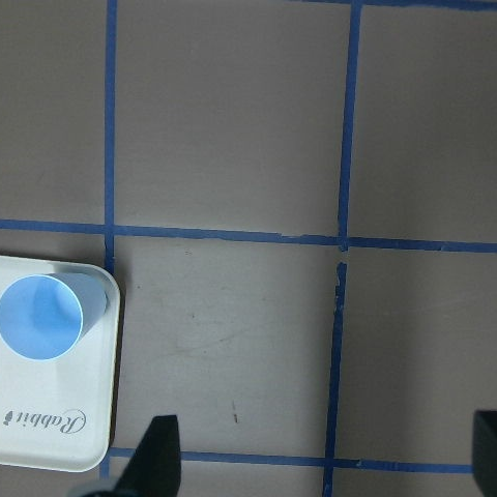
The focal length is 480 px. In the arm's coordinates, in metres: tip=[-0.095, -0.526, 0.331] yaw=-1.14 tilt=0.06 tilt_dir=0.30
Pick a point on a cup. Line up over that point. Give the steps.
Cup: pixel (48, 311)
Spot straight below the gripper: (298, 288)
Offset right in the picture ≈ -0.251 m
Offset up in the picture ≈ -0.015 m
Picture right, in the arm's axes = (cos(yaw), sin(yaw)) = (cos(-1.14), sin(-1.14)) = (0.418, -0.909)
Picture up, in the arm's axes = (-sin(yaw), cos(yaw)) = (0.909, 0.418)
Move = offset right · picture right + offset up · picture up = -0.251 · (0.418, -0.909) + (-0.015) · (0.909, 0.418) = (-0.119, 0.222) m
New position = tip + move = (-0.095, -0.526) + (-0.119, 0.222) = (-0.214, -0.304) m
Length of the move = √((-0.119)² + 0.222²) = 0.252 m
Lined up before moving (within 0.02 m)? 0.252 ≥ 0.02, so no
